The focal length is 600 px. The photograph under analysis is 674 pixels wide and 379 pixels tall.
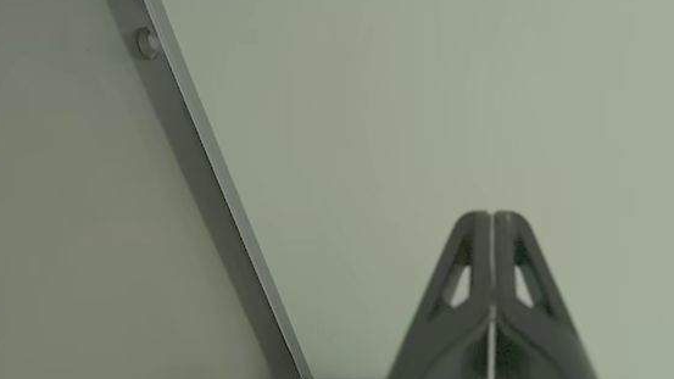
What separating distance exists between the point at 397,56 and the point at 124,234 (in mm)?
374

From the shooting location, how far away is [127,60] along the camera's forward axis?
76.6 cm

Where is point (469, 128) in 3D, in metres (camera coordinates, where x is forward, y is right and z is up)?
(0.656, 0.149, 0.070)

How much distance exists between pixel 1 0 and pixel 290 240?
400mm

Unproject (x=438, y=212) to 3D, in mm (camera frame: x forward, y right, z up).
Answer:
(726, 125, -28)

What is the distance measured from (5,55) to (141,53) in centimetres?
18.7

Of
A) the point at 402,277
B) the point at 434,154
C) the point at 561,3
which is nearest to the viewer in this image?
the point at 561,3

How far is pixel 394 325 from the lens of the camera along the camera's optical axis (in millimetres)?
846

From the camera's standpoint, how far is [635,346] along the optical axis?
2.441 ft

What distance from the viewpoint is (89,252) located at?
699mm

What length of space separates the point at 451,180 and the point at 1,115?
1.465 ft

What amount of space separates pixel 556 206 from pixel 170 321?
19.76 inches

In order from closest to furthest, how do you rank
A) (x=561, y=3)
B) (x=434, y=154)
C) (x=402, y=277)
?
(x=561, y=3) < (x=434, y=154) < (x=402, y=277)

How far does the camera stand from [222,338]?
91.0cm

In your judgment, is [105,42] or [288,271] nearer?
[105,42]

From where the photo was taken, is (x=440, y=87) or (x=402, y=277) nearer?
(x=440, y=87)

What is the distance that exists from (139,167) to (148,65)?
0.425 ft

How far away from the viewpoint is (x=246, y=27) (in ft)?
2.230

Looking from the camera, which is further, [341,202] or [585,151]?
[341,202]

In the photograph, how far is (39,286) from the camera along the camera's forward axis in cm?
63.7

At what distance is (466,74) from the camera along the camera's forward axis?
2.052 ft

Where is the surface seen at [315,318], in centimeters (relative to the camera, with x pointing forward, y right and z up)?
(88.8, -2.8, -18.6)

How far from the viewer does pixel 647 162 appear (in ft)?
1.986
